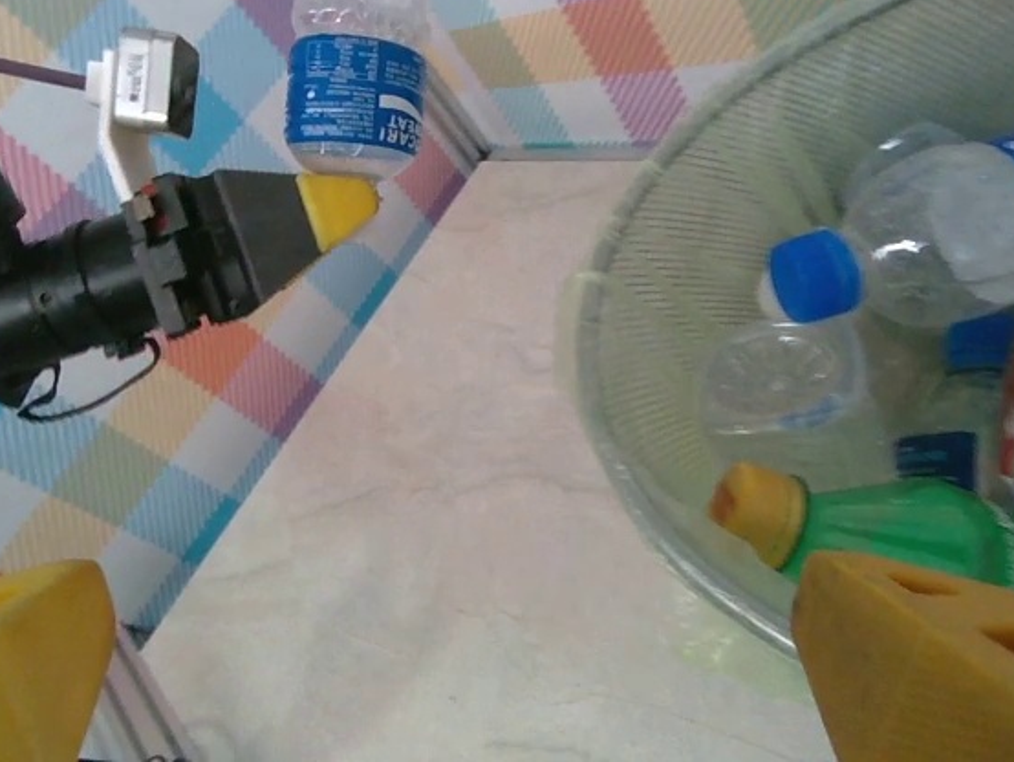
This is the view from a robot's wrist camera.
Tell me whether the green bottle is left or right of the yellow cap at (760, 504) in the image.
Right
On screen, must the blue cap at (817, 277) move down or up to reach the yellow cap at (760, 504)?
Down
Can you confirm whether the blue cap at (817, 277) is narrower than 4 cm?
Yep
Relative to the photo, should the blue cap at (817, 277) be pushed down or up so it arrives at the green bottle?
Down
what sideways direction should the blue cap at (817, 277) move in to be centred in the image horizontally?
Left
